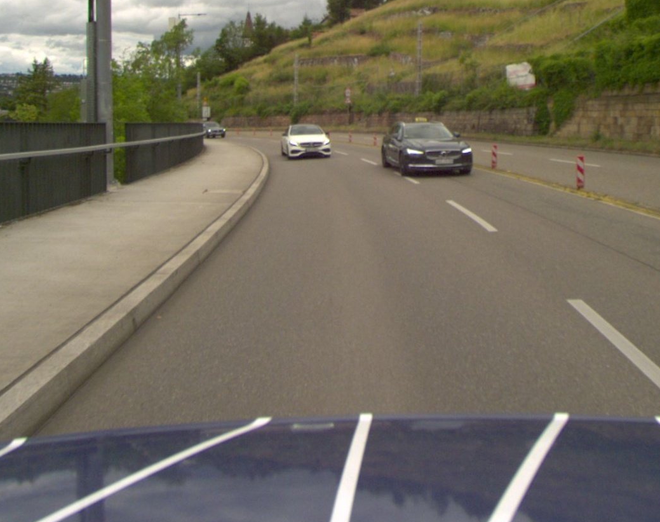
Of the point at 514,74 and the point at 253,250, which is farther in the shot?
the point at 514,74

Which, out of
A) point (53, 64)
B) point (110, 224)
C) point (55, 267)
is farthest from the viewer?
point (53, 64)

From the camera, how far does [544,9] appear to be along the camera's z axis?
52.5 meters

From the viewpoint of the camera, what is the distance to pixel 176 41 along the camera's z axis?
101 ft

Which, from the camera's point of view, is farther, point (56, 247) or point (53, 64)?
point (53, 64)

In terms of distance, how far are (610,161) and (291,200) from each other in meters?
12.3

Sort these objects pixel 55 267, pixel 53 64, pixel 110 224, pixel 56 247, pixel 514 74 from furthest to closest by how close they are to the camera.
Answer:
pixel 53 64, pixel 514 74, pixel 110 224, pixel 56 247, pixel 55 267

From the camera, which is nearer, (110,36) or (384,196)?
(110,36)

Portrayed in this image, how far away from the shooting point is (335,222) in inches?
386

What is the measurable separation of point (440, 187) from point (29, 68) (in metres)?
69.6

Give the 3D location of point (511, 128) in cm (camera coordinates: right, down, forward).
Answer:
(980, -693, 2967)

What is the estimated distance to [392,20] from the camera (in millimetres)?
71940

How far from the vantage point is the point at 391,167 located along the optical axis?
17216 mm

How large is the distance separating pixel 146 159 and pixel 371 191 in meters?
5.33

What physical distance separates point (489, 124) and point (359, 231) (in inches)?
1005

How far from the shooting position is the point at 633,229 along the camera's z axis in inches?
333

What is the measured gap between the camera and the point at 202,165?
1900cm

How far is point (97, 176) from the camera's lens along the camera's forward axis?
10492 millimetres

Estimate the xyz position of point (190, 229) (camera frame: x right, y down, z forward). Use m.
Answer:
(-1.92, -0.47, 8.37)

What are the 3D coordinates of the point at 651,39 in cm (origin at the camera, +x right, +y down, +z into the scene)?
(1197, -800, 1947)

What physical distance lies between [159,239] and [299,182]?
27.7ft

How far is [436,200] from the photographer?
39.4 ft

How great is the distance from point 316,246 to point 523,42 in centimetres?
3785
